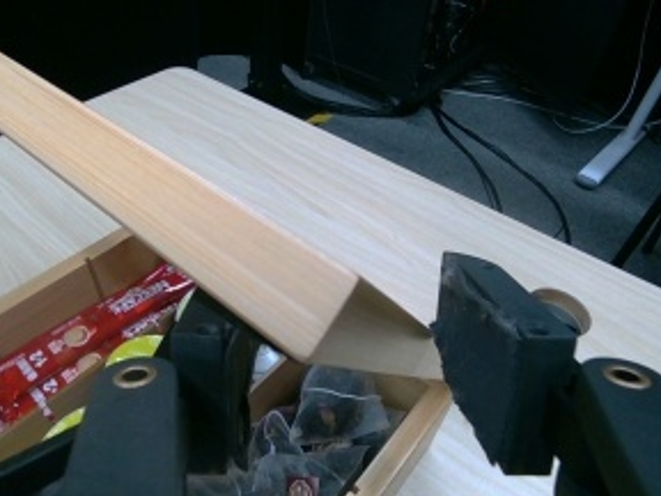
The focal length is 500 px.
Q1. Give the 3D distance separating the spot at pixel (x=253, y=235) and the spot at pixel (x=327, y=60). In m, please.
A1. The Euclidean distance from the spot at pixel (x=253, y=235) to the spot at pixel (x=327, y=60) measures 1.90 metres.

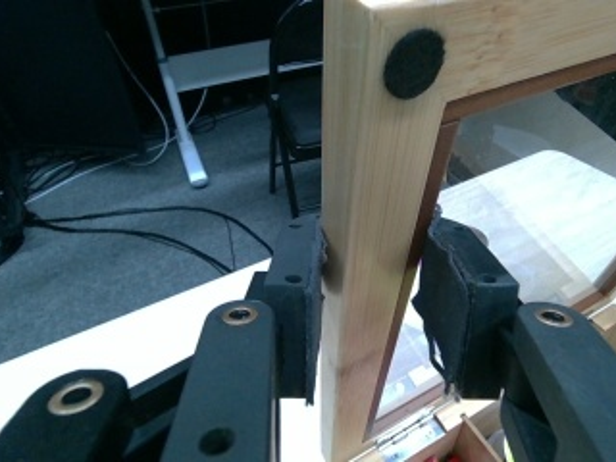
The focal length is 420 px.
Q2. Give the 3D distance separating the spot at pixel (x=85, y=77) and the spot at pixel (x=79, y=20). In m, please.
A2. The Euclidean distance from the spot at pixel (x=85, y=77) to the spot at pixel (x=79, y=20) measures 0.20 metres.

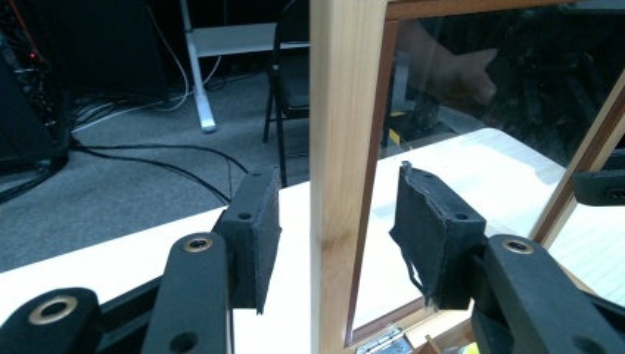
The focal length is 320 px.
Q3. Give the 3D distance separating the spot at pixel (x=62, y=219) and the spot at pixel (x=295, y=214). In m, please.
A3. The Euclidean distance from the spot at pixel (x=62, y=219) to the spot at pixel (x=295, y=214) measures 1.19 metres.

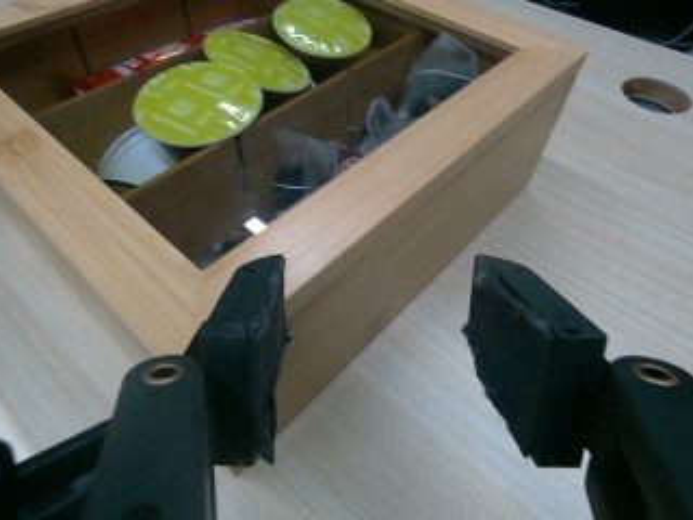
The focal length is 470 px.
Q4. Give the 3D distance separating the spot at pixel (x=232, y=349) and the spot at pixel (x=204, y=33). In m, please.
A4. The Euclidean distance from the spot at pixel (x=232, y=349) to the spot at pixel (x=204, y=33) measures 0.28 metres.

